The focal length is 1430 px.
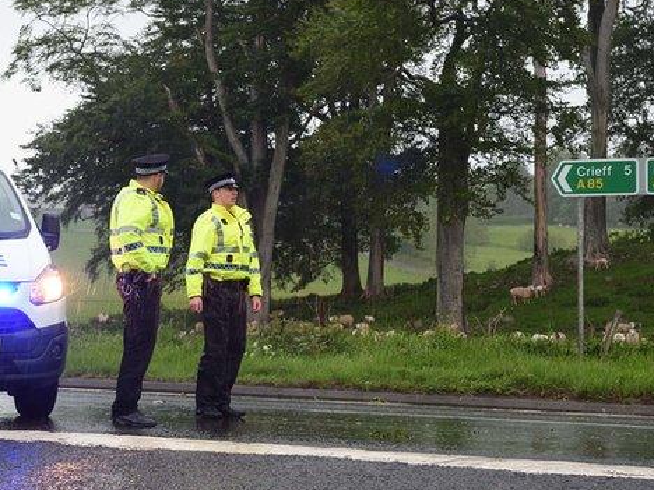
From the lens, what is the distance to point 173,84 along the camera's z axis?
158ft

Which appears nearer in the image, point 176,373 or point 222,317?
point 222,317

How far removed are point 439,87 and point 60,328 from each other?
30189mm

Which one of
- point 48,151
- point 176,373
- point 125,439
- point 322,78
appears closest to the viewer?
point 125,439

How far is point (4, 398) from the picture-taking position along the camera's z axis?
13.0 meters

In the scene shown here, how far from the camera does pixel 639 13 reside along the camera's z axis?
53398 millimetres

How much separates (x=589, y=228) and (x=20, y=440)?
143ft

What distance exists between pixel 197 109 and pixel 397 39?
34.1 feet

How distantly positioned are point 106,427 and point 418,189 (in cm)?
3136

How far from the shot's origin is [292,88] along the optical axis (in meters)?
46.9

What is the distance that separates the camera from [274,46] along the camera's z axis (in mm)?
46313

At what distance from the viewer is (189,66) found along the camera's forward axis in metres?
47.8

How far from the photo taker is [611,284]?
47.9m

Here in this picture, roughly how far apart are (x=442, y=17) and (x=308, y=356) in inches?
1031

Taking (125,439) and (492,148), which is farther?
(492,148)

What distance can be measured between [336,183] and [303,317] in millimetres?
4835

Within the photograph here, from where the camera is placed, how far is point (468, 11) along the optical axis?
4107 centimetres

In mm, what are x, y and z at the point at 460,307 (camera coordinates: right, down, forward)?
(3793, 1796, 41542)

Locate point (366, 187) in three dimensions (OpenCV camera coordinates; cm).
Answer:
(117, -169, 4266)

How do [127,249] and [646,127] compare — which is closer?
[127,249]

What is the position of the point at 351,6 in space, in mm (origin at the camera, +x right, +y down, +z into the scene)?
(671, -6625, 39931)

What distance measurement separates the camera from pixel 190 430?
10.3 m

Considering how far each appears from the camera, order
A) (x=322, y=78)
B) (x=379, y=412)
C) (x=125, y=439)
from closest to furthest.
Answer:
(x=125, y=439) < (x=379, y=412) < (x=322, y=78)
